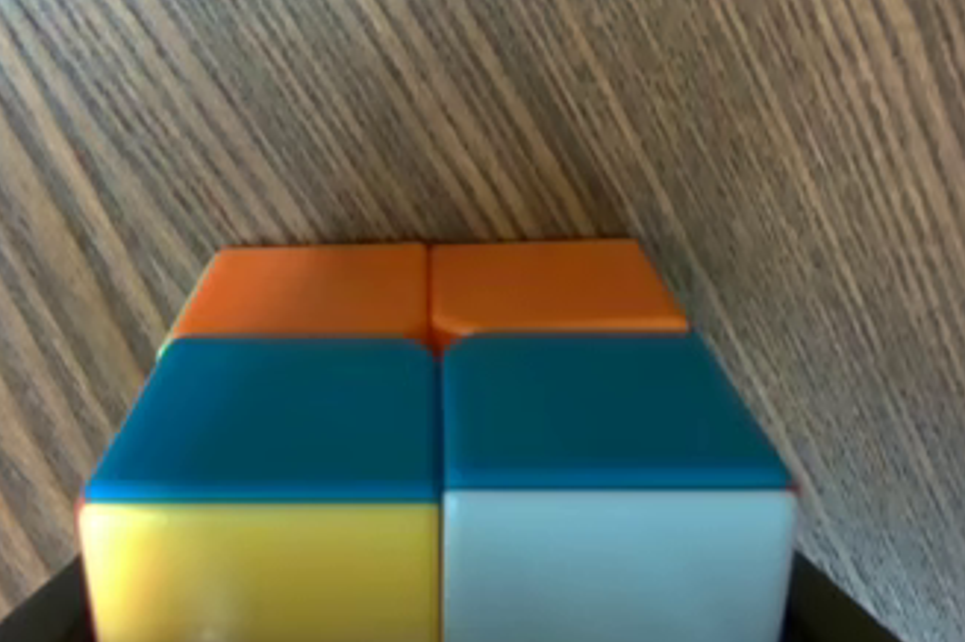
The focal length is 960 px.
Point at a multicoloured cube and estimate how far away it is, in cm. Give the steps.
Location: (445, 537)
Edge pixels: (86, 490), (789, 490)
Span in the image = 789 - 86 = 703 px
Real span ~ 4.9 cm
Depth = focal length * real span / span in the image = 960 * 4.9 / 703 = 6.7 cm
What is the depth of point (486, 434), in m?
0.071
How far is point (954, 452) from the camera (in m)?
0.123
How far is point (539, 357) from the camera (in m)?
0.083
